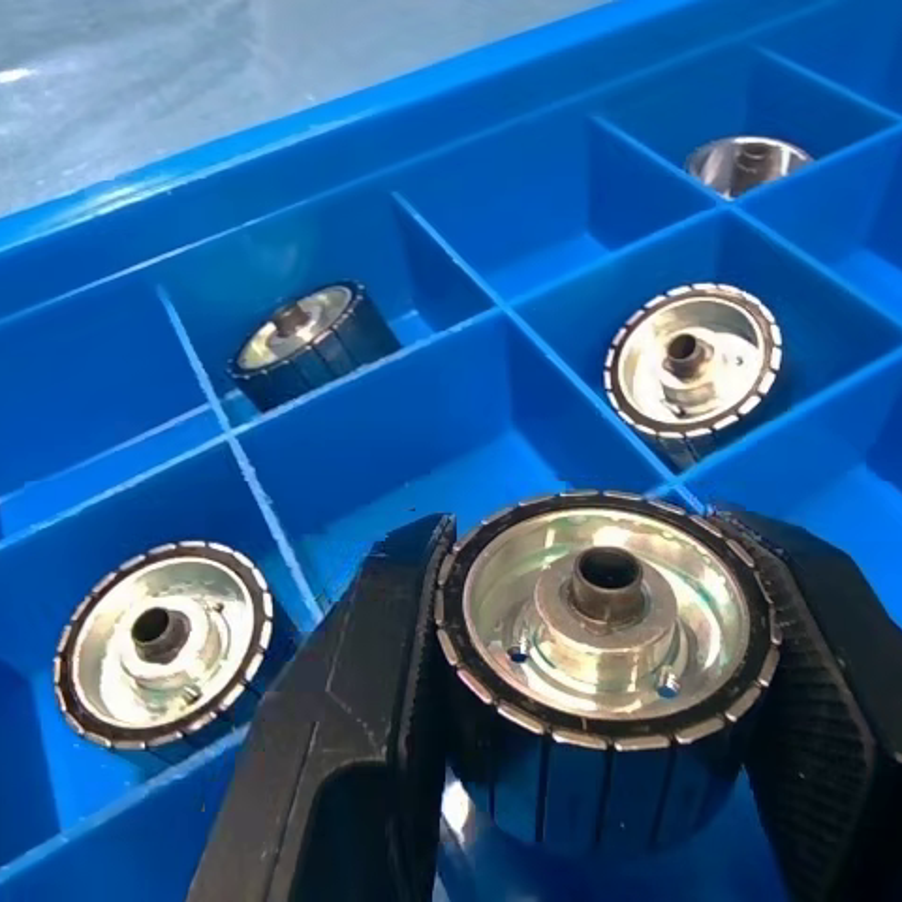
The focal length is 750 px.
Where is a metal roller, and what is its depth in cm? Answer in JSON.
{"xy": [607, 634], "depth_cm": 7.2}
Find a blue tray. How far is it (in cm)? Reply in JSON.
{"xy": [57, 459], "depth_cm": 16.4}
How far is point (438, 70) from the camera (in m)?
0.167
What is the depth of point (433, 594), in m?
0.076
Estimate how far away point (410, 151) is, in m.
0.167
